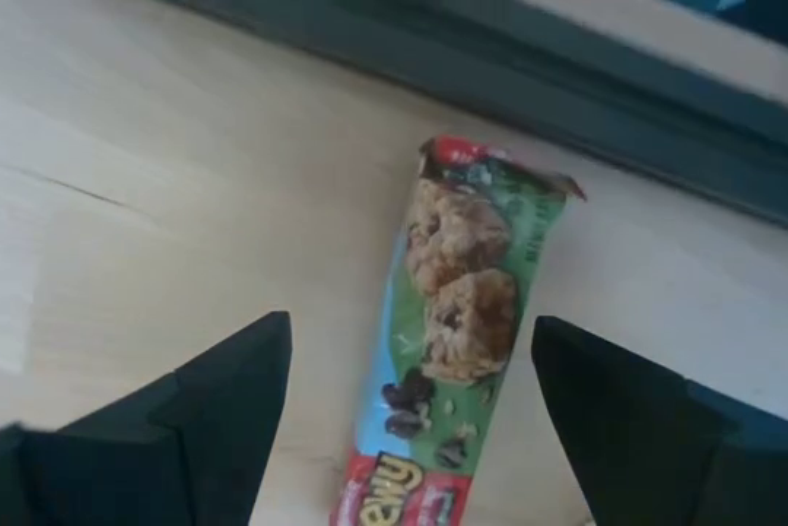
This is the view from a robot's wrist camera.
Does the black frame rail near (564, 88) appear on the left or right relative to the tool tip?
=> Right, judging by the image.
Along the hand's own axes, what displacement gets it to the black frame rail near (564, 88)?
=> You'd move 3.1 centimeters to the right, 5.5 centimeters up and 1.2 centimeters forward.
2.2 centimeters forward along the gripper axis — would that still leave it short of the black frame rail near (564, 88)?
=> no
